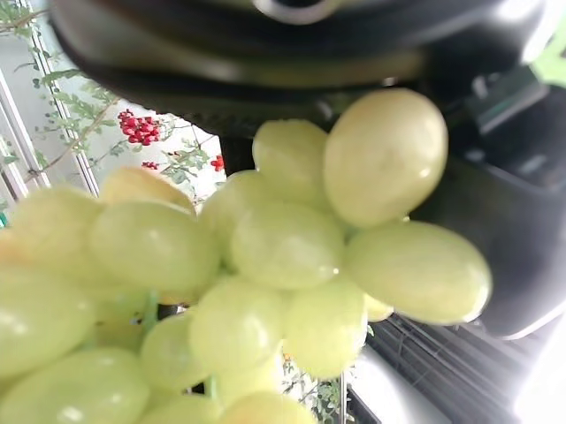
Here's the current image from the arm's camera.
<question>Under 3 cm from the camera, point (332, 269)? True or false?</question>
<answer>false</answer>
<question>How far does point (300, 360) lie from the point of view of this shot? Round it. Answer in a sentence.</question>
<answer>The camera is 7 cm from point (300, 360).</answer>
<question>How far away does point (304, 410) sit from the point where this was shot? Round it. Answer in a sentence.</question>
<answer>It's 7 cm away.</answer>
<question>Give me the depth of point (266, 268). Round it. Tell me briefly.</question>
<answer>Around 6 cm.</answer>
<question>Depth reading at point (104, 253)? Round it. Tell me briefly.</question>
<answer>Looks like 6 cm.</answer>
<question>How far from point (223, 115) is point (266, 268)? Round it. Tell me briefly.</question>
<answer>Just about 4 cm.</answer>
